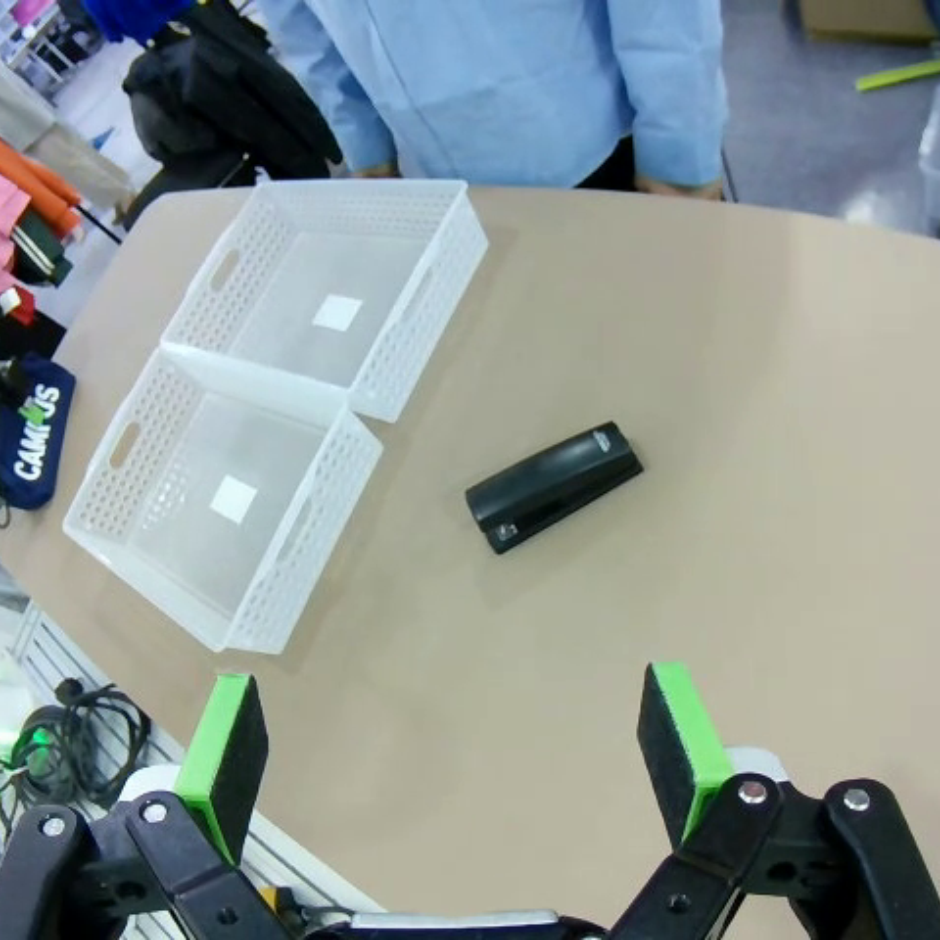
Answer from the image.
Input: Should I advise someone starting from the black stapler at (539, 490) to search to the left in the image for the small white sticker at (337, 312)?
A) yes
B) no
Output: A
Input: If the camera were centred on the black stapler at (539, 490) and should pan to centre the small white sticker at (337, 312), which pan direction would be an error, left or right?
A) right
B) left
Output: A
